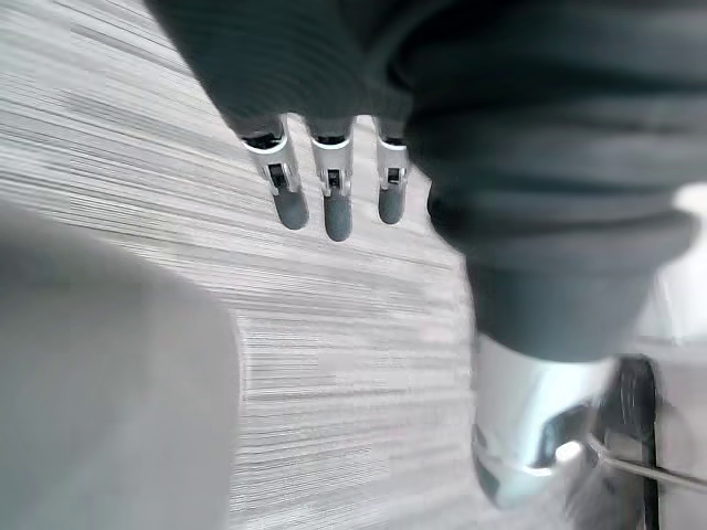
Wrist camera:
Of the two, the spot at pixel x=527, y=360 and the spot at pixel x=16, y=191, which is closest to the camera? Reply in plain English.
The spot at pixel x=527, y=360 and the spot at pixel x=16, y=191 differ in depth, and the closer of them is the spot at pixel x=527, y=360.
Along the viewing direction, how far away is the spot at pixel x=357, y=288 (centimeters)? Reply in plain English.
The image puts the spot at pixel x=357, y=288 at a depth of 65.1 centimeters.
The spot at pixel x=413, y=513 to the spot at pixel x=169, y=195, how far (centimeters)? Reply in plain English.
The direct distance between the spot at pixel x=413, y=513 and the spot at pixel x=169, y=195 works out to 74.0 centimeters.
